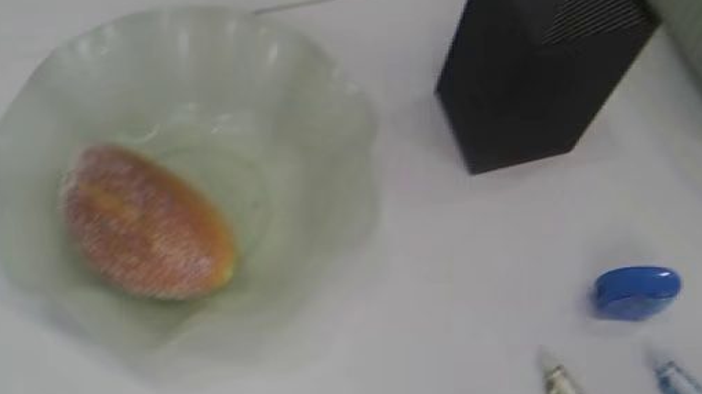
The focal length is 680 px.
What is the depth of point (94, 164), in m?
0.368
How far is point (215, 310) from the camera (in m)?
0.391
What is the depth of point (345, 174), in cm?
38.4
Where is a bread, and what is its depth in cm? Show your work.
Position in the image: (141, 225)
Edges: (65, 179), (227, 280)
Size in the image = sqrt((227 - 65)**2 + (280 - 179)**2) = 191 px
Real size ~ 10.6 cm
Distance from the camera = focal length * real size / size in the image = 680 * 10.6 / 191 = 37.7 cm
